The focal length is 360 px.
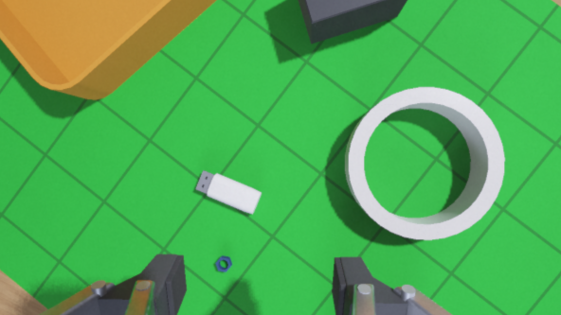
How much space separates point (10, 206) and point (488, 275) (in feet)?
1.131

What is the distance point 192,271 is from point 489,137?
0.216m

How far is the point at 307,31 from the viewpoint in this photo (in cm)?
24.8

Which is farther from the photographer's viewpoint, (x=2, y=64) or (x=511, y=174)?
(x=2, y=64)

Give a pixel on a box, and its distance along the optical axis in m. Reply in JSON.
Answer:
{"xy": [347, 10], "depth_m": 0.209}

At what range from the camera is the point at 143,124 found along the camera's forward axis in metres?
0.259

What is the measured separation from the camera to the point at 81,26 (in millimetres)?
260

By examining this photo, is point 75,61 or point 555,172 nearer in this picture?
point 555,172

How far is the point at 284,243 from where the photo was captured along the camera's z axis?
9.84 inches

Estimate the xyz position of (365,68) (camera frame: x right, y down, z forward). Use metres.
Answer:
(0.059, -0.062, 0.246)

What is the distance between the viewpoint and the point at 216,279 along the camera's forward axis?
0.254 meters

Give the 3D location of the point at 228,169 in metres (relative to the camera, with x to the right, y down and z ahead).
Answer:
(-0.037, 0.009, 0.253)

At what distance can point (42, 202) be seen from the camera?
26.4 centimetres

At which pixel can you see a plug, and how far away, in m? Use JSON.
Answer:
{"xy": [228, 191], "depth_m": 0.243}

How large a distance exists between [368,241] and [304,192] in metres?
0.056

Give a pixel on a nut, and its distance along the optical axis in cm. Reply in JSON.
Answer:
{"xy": [222, 268], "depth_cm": 25.1}

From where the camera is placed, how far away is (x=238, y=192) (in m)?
0.242

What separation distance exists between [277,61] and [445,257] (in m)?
0.179

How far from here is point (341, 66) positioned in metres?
0.248
